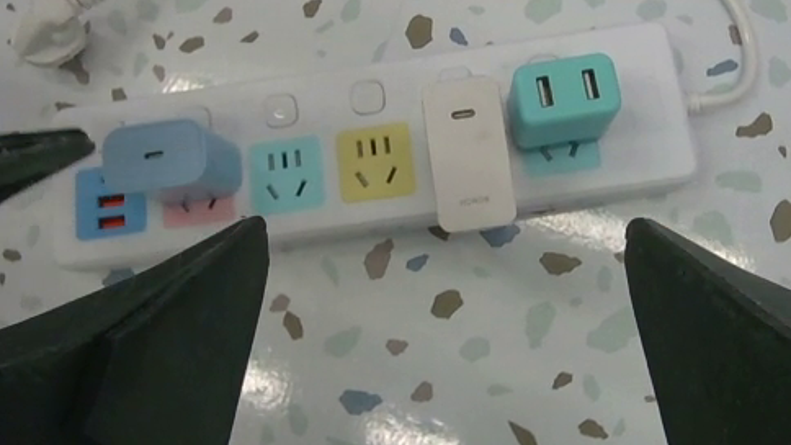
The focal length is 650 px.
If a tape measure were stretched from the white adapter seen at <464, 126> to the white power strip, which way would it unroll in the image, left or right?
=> right
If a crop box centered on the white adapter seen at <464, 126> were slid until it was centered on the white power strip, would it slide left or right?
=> right
